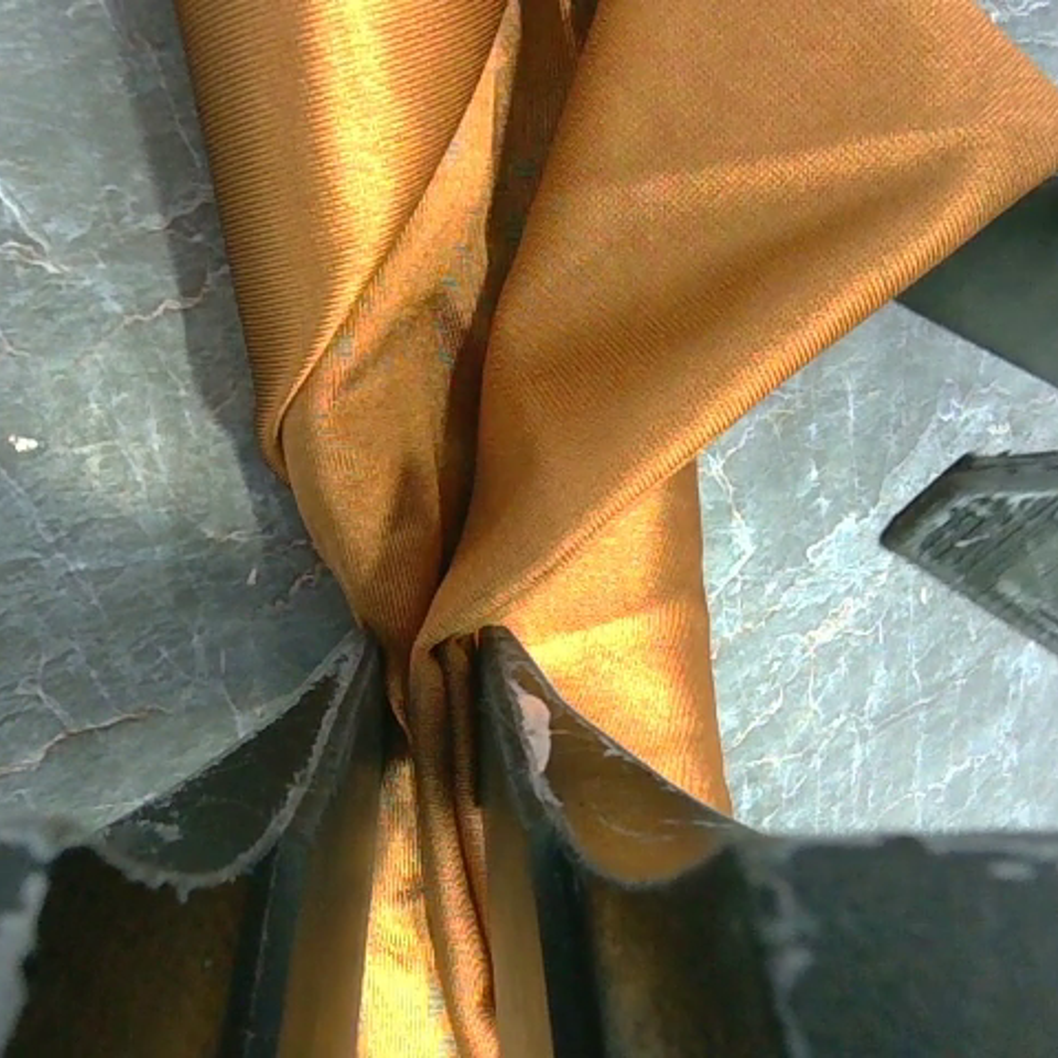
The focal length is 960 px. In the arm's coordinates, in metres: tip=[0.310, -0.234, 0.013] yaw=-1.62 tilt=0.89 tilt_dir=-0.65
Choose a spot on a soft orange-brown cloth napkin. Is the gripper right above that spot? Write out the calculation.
Soft orange-brown cloth napkin: at (580, 203)
Spot straight below the gripper: (423, 651)
Offset right in the image: about 0.011 m
Offset up in the image: about 0.066 m
Image right, in the arm's axes = (cos(yaw), sin(yaw)) = (cos(-1.62), sin(-1.62)) = (-0.049, -0.999)
Image up, in the arm's axes = (-sin(yaw), cos(yaw)) = (0.999, -0.049)
Move = offset right * image right + offset up * image up = 0.011 * (-0.049, -0.999) + 0.066 * (0.999, -0.049) = (0.065, -0.014) m
Goal = tip + move = (0.310, -0.234) + (0.065, -0.014) = (0.375, -0.248) m
Distance to move = sqrt(0.065^2 + (-0.014)^2) = 0.066 m
Lined up (within 0.02 m)? 0.066 >= 0.02, so no
